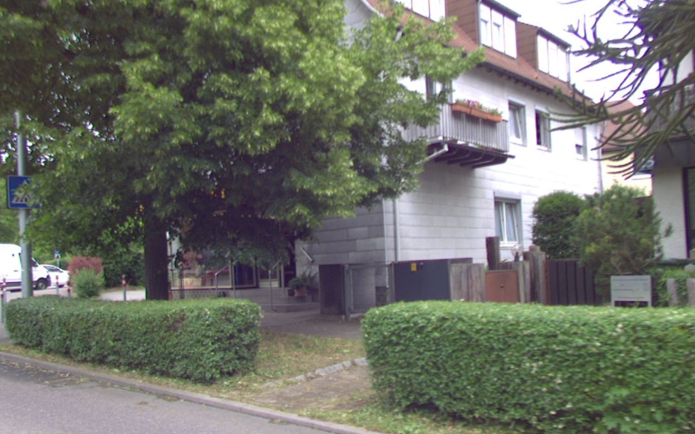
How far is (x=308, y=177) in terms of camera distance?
8395 mm

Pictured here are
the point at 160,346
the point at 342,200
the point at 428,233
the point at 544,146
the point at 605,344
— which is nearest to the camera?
the point at 605,344

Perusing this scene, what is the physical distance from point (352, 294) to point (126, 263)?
1791cm

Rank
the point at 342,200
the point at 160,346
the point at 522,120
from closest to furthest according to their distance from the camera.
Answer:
the point at 160,346 < the point at 342,200 < the point at 522,120

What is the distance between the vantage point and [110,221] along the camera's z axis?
955cm

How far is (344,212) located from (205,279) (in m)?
11.1

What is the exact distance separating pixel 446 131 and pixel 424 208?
2005mm

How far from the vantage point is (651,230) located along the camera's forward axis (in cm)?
1011

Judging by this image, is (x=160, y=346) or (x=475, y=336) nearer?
(x=475, y=336)

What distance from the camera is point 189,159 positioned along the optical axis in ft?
26.7

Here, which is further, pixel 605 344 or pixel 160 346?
pixel 160 346

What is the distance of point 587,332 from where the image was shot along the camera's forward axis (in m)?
4.63

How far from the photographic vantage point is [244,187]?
8873 mm

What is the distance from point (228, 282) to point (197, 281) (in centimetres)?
114

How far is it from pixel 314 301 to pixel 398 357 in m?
7.25

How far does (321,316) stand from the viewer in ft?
46.2

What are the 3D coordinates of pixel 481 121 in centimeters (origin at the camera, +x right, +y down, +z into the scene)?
(338, -232, 1645)

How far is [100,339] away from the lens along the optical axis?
27.5ft

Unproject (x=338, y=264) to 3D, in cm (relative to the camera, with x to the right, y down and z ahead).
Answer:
(-21, 102, 1386)

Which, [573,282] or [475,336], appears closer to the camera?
[475,336]

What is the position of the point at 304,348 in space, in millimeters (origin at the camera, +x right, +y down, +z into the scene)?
(-650, 1898, 9234)

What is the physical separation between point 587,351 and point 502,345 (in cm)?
63

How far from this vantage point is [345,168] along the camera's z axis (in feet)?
27.8
